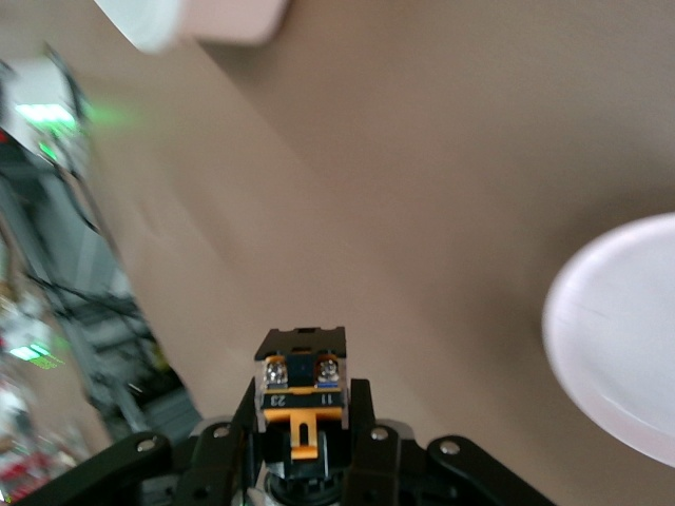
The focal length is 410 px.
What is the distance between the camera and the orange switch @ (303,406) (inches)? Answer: 4.8 in
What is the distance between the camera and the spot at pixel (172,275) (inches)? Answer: 29.3 in
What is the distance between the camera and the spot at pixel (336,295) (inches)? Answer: 19.3 in
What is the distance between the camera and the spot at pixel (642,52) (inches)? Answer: 10.5 in
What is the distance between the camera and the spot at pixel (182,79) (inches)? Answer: 23.5 in
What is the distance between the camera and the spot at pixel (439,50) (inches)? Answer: 13.8 in
